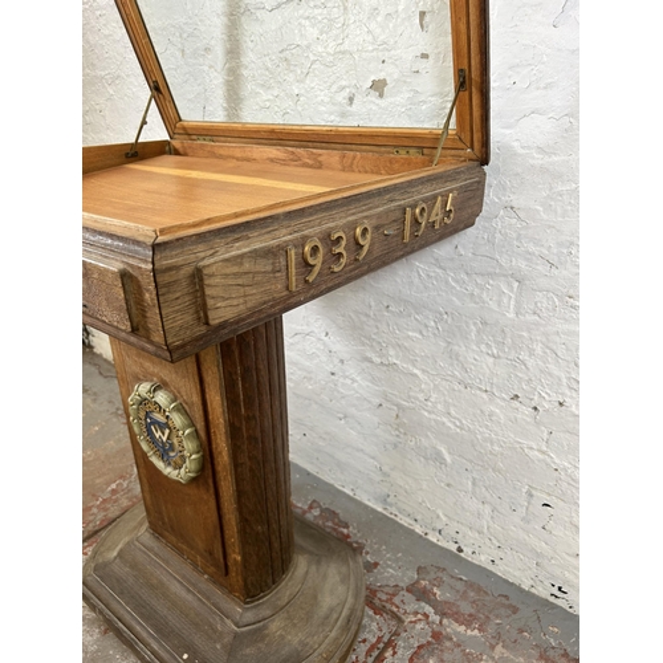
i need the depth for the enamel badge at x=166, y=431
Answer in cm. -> 131.5 cm from the camera.
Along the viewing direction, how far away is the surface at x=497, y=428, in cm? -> Approximately 147.6 cm.
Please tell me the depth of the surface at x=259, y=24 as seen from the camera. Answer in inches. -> Estimated at 52.1 in.
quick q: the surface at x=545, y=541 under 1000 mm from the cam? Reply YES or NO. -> NO
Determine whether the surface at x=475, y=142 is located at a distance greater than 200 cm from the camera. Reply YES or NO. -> NO
